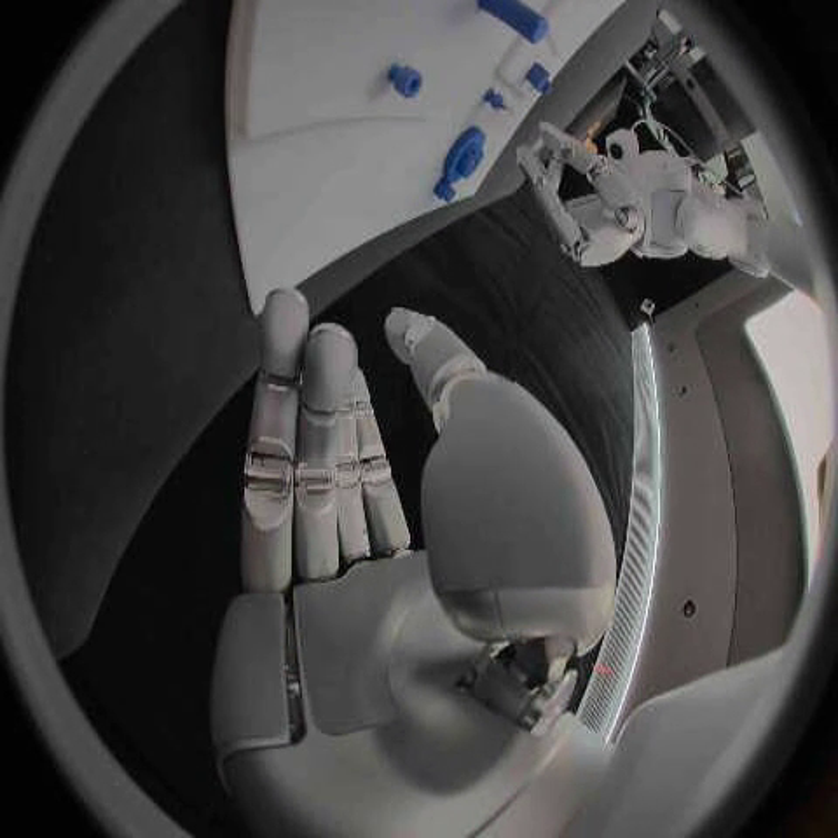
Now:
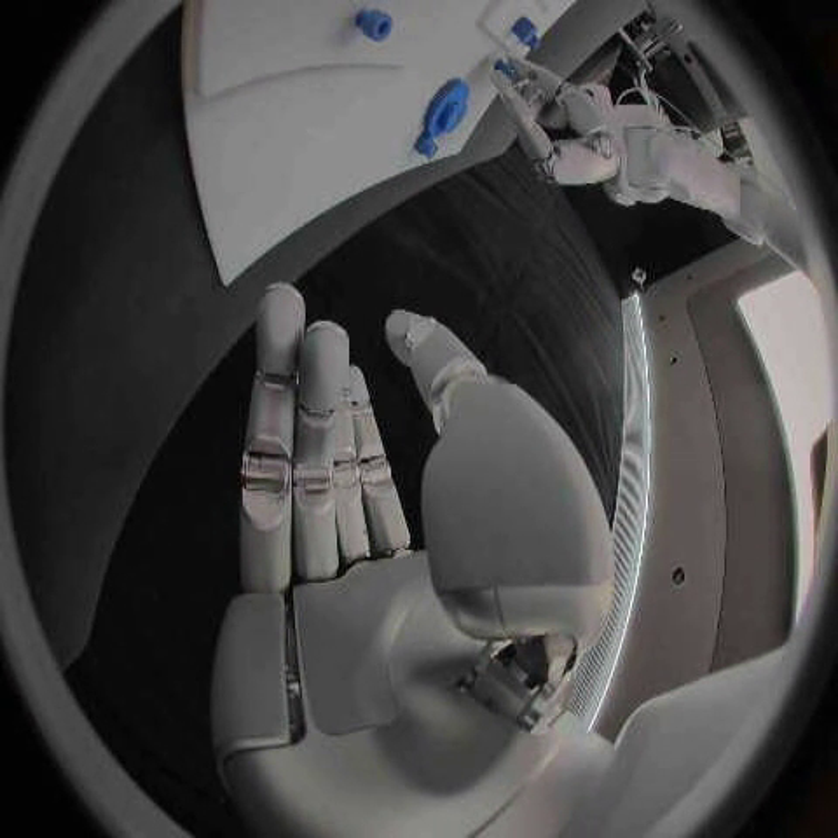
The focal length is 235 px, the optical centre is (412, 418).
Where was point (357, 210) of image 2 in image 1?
[379, 249]
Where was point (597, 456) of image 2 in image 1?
[608, 490]
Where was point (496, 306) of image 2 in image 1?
[508, 341]
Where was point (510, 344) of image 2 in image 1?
[521, 379]
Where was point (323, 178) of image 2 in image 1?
[352, 221]
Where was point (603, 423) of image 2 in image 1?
[612, 457]
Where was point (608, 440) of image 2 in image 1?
[618, 476]
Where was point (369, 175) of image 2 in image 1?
[393, 218]
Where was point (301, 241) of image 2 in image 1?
[327, 276]
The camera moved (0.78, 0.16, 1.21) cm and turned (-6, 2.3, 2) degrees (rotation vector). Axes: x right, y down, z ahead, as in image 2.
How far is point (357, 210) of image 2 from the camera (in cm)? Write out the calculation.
In image 1: (379, 249)
Lens distortion: too large to triangulate
Estimated depth: about 24.2 cm
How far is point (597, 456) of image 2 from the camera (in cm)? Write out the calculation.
In image 1: (608, 490)
Lens distortion: too large to triangulate
Estimated depth: about 108.3 cm
